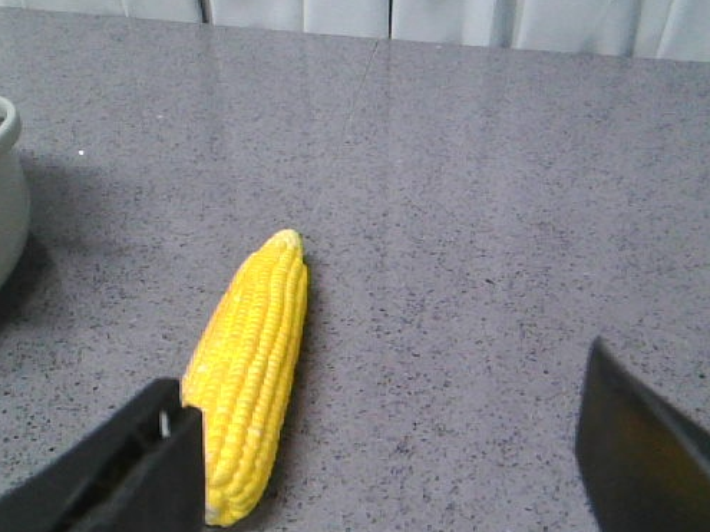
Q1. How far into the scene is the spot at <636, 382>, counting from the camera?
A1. about 10.4cm

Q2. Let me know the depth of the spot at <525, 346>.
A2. about 39.6cm

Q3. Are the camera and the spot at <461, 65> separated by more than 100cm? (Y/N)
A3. N

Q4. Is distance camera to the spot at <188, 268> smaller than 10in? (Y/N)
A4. N

